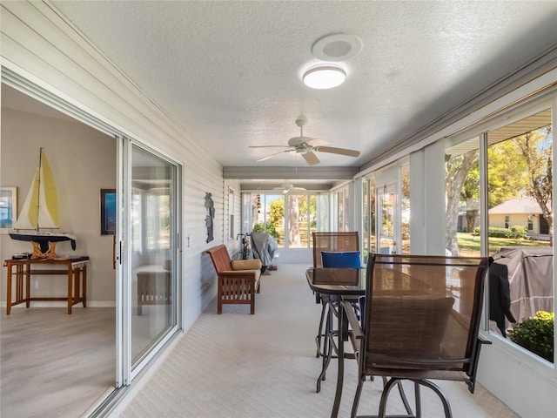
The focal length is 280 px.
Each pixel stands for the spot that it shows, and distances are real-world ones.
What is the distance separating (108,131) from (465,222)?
3.22 meters

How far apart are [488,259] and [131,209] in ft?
8.07

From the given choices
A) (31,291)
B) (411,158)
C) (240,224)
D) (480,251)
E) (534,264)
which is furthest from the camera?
(240,224)

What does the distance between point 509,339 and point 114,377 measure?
10.6 feet

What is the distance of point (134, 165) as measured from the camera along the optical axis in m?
2.43

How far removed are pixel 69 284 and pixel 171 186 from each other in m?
2.27

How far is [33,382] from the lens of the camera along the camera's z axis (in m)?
2.33

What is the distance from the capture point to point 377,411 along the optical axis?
2053mm

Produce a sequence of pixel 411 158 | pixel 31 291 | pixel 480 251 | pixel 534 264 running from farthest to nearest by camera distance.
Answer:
1. pixel 31 291
2. pixel 411 158
3. pixel 480 251
4. pixel 534 264

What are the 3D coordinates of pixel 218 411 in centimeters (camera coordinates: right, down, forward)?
(-44, 147, 204)

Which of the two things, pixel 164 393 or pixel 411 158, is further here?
pixel 411 158

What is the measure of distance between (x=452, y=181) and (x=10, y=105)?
18.5ft

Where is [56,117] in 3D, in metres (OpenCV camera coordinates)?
(-3.34, -1.38, 4.23)

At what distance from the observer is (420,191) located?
329cm

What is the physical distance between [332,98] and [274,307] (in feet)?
10.5

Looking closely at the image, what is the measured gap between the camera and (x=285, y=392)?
2260mm

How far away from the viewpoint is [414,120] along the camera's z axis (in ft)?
10.2

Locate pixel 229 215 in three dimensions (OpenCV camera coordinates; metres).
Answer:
(-1.21, 0.16, 6.91)

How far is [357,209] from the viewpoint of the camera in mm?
5902

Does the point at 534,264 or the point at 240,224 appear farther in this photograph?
the point at 240,224

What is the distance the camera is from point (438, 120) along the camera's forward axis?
297 cm

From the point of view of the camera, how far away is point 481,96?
2326 millimetres

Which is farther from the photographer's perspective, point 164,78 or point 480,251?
point 480,251
